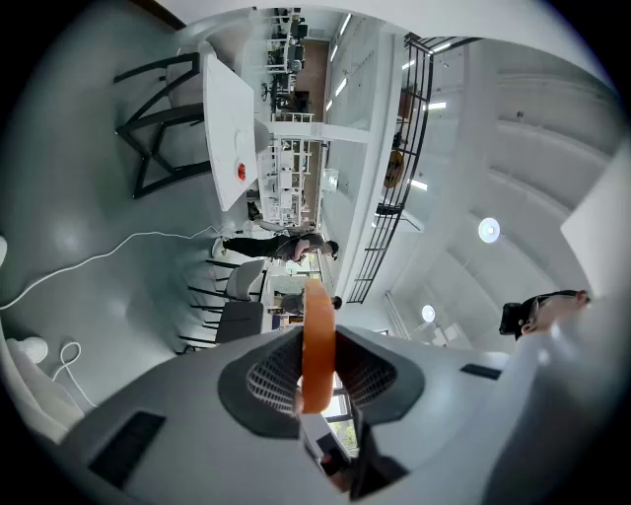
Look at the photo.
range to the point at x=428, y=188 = 425 centimeters
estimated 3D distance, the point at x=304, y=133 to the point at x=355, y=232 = 230 centimeters
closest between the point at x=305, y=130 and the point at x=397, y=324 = the point at x=305, y=130
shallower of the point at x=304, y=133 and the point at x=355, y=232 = the point at x=304, y=133
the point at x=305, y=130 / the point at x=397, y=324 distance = 607 centimeters
